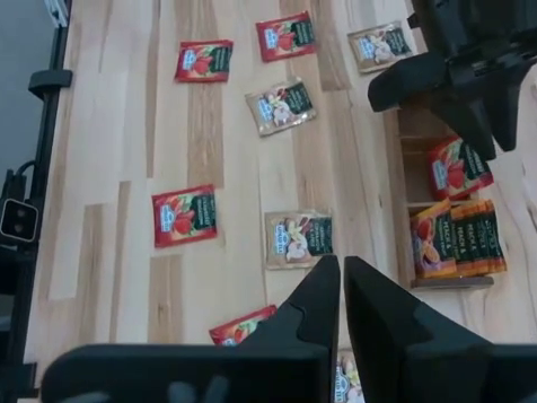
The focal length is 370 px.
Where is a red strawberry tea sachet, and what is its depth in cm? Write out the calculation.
Position in the image: (285, 34)
Endpoints: (259, 42), (312, 31)
Size in pixels = sqrt((312 - 259)^2 + (42 - 31)^2) = 54 px
Real size: about 7.4 cm
Depth = focal length * real size / size in pixels = 370 * 7.4 / 54 = 50.7 cm
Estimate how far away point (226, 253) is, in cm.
41.7
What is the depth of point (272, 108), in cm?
46.6
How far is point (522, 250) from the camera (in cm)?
39.0
